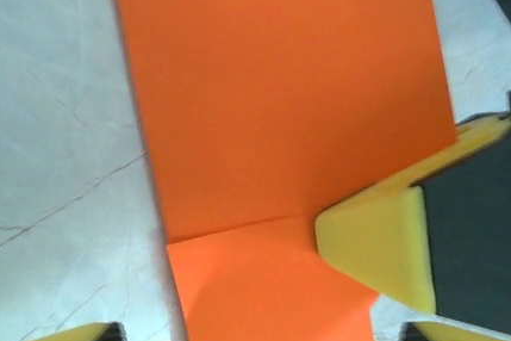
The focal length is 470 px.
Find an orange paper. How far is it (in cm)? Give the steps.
Pixel: (279, 24)
Opposite edges: (159, 195), (454, 135)
Size in pixels = sqrt((454 - 159)^2 + (195 - 135)^2) = 301 px
Actual size: about 9.5 cm
Depth = focal length * actual size / size in pixels = 470 * 9.5 / 301 = 14.8 cm
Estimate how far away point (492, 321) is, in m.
0.12
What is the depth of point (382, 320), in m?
0.22
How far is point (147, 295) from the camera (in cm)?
15.0
